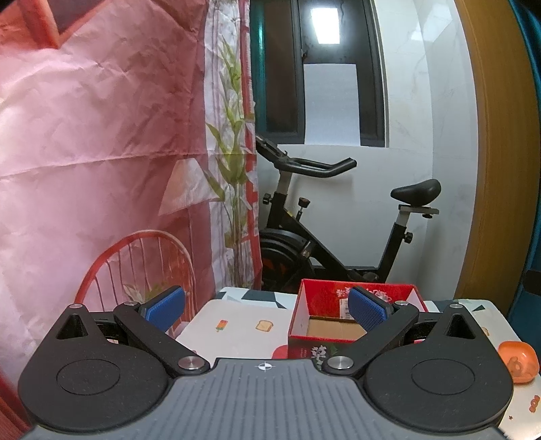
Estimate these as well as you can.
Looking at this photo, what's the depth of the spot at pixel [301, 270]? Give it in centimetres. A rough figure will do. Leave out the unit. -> 120
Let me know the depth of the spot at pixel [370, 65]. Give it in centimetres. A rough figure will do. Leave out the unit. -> 122
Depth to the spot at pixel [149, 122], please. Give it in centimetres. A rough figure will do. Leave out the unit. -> 44
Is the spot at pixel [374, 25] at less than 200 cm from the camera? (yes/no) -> Yes
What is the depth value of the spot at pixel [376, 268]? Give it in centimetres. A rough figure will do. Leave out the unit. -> 114
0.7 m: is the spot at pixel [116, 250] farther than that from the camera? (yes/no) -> No
